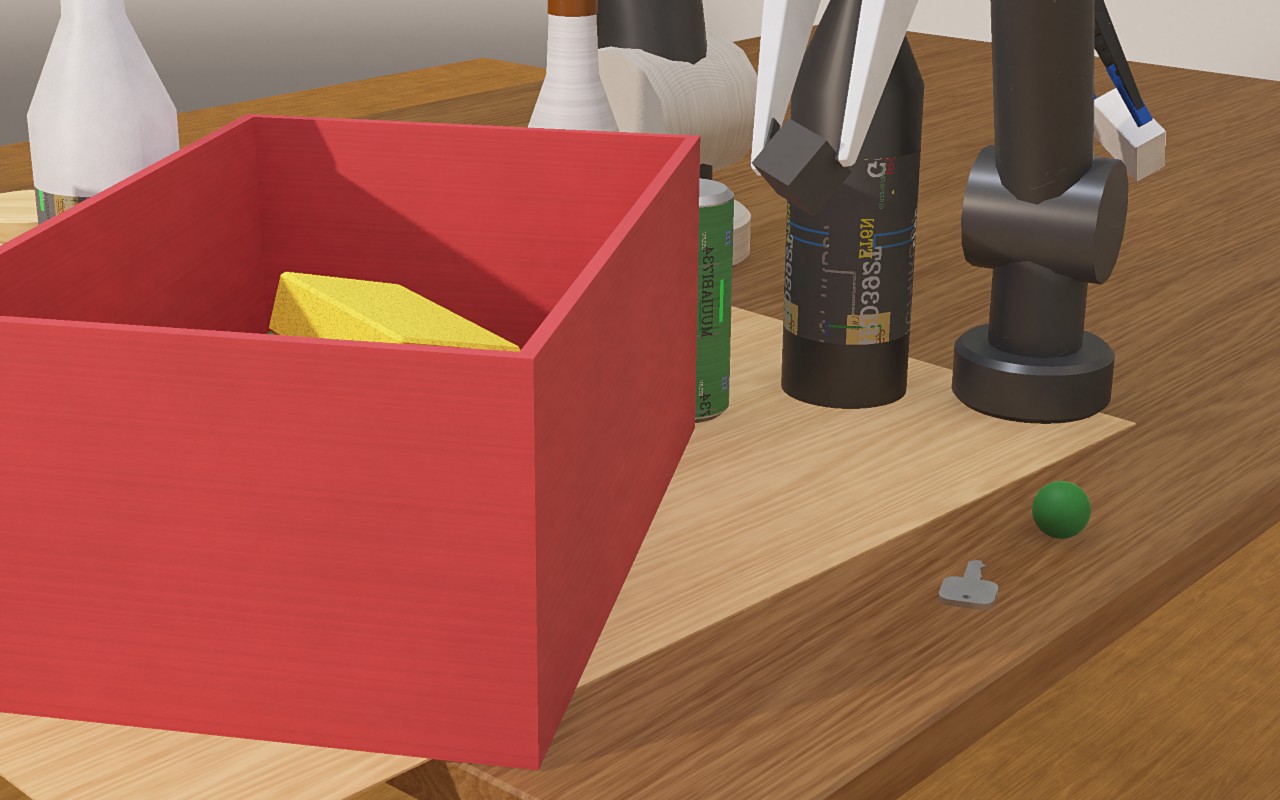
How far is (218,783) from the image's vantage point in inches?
29.09

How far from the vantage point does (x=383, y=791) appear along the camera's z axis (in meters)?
2.409

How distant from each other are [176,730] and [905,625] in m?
0.324

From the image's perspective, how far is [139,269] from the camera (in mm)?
948

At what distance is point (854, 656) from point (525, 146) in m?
0.365

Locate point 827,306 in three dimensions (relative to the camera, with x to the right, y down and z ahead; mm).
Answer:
(109, -54, 1113)

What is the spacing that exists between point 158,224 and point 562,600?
1.093 feet

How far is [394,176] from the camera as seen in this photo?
1.075 metres

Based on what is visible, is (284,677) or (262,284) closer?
(284,677)

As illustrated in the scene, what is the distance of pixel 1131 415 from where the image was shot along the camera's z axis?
112.8cm

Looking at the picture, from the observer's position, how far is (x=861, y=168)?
1.081 metres

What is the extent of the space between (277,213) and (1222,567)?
228.7 cm

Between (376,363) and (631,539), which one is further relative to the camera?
(631,539)

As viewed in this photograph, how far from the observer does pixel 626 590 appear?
900mm

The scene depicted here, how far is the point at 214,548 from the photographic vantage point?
743 mm

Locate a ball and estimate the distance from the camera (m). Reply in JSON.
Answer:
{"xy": [1061, 509], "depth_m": 0.946}

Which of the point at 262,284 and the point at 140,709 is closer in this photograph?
the point at 140,709

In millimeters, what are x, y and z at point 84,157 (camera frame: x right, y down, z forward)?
(-284, -124, 979)
